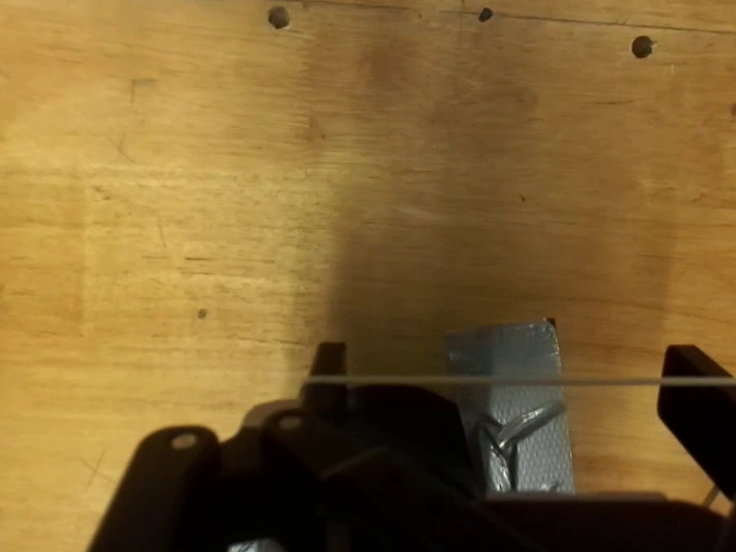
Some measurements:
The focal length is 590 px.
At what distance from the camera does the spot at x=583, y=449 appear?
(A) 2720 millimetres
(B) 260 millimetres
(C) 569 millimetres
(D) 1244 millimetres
B
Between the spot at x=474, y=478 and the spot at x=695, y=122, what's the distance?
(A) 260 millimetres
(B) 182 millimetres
B
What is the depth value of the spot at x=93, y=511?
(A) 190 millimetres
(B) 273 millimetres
B
